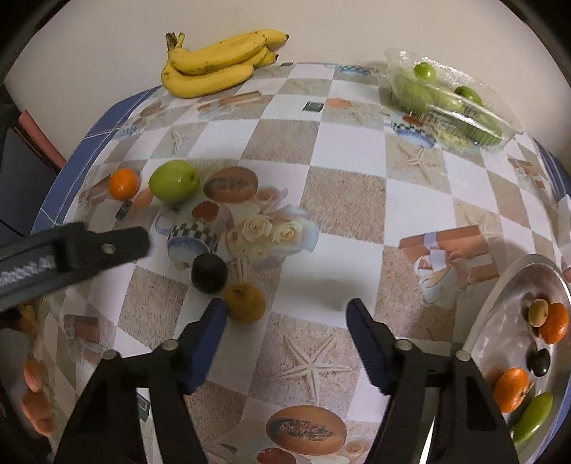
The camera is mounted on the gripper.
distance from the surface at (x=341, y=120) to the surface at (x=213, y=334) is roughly twenty-two centimetres
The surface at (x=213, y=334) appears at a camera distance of nine centimetres.
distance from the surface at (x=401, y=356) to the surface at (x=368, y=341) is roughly two centimetres
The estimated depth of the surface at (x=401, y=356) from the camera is seven centimetres.
